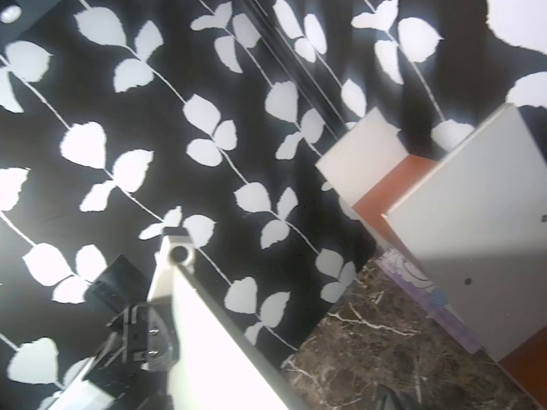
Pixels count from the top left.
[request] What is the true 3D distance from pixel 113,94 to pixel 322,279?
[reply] 675 millimeters
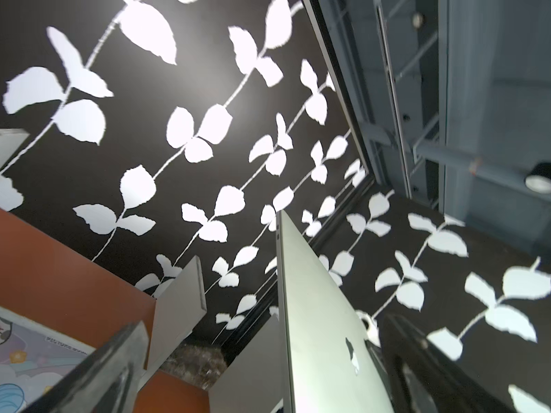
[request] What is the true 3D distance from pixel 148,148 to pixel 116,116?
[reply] 82 millimeters
